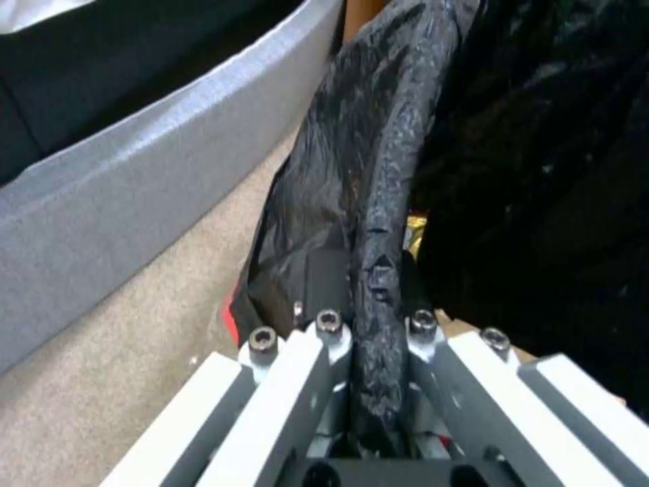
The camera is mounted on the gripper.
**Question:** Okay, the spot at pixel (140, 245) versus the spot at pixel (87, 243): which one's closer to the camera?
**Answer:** The nearer one is the spot at pixel (87, 243).

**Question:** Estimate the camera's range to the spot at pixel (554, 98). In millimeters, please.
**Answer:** The depth is 173 mm.

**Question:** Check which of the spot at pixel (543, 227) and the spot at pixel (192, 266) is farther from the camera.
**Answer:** The spot at pixel (192, 266) is the farther one.

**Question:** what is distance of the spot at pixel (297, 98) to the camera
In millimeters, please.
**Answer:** I'd say 731 mm.

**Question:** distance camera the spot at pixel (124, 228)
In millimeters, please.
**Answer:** 475 mm, roughly.

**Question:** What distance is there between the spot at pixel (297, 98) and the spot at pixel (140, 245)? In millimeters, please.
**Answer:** 399 mm or so.

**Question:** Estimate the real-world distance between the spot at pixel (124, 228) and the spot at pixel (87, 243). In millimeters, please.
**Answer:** Roughly 48 mm.

